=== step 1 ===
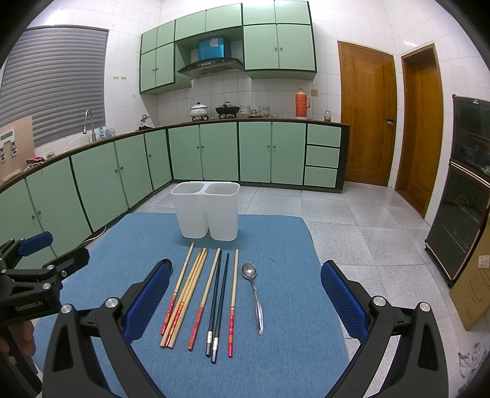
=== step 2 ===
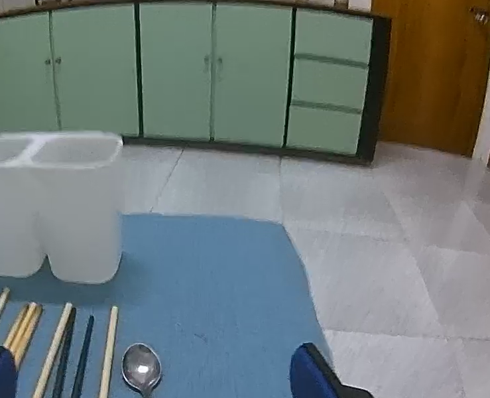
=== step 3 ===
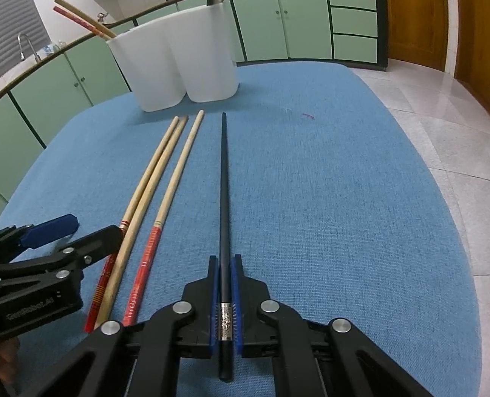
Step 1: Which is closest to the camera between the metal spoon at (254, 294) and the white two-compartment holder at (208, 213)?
the metal spoon

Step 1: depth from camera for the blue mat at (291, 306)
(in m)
Maybe 0.3 m.

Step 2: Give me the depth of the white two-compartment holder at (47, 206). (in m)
Maybe 0.3 m.

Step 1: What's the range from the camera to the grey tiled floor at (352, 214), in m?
The camera is 1.5 m from the grey tiled floor at (352, 214).

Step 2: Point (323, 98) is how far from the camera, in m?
Estimated at 1.9 m.

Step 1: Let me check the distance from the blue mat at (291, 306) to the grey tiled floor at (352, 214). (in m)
roughly 1.6 m

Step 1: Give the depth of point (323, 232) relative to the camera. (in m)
1.3 m or so.

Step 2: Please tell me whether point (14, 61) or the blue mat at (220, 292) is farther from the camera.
Point (14, 61) is further away.

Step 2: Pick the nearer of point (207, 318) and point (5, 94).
It looks like point (207, 318) is nearer.

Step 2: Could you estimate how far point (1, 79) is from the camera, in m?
Estimated at 1.9 m.

